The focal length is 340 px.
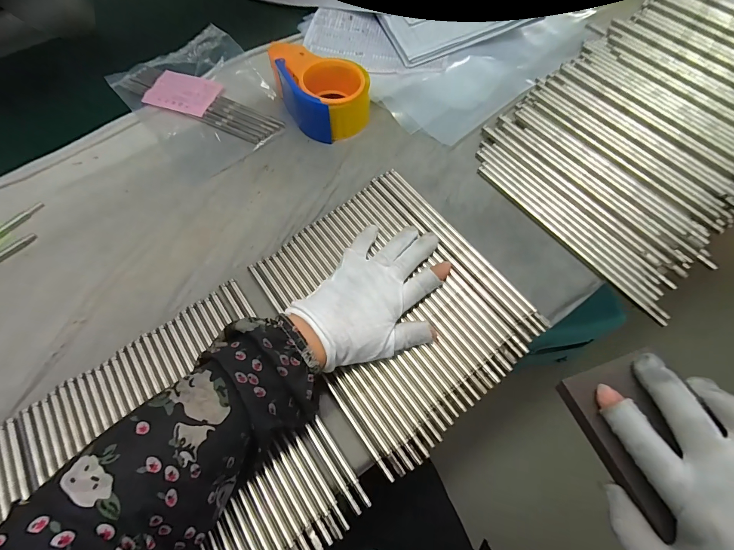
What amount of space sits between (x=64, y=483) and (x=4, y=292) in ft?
1.02

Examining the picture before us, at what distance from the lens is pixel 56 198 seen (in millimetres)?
405

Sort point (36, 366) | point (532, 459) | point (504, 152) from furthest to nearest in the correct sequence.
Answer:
point (532, 459) → point (504, 152) → point (36, 366)

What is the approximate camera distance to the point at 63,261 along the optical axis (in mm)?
369

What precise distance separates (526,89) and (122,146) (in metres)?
0.53

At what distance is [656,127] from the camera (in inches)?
15.00

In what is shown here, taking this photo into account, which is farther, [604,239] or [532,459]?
[532,459]

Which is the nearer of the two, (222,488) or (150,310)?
(222,488)

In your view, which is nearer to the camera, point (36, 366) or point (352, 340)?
point (352, 340)

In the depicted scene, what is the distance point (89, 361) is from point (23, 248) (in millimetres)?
178

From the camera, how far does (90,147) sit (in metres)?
0.44

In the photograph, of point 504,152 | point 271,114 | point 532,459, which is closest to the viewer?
point 504,152

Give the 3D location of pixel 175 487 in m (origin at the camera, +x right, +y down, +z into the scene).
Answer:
(-0.109, 0.121, 0.191)

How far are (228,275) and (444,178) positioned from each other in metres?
0.27

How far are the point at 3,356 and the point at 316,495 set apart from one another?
0.35m

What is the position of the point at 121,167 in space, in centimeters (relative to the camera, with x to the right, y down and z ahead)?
(-30.9, -13.6, 42.2)

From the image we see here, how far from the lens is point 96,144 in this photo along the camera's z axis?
44.4cm

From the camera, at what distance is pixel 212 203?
1.290 ft

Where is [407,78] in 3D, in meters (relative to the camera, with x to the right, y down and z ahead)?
(0.056, -0.269, 0.459)

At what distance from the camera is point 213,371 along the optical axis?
9.05 inches

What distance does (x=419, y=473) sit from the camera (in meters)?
0.48

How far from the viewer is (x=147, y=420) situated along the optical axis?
20.0 cm

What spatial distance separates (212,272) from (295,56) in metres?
0.28
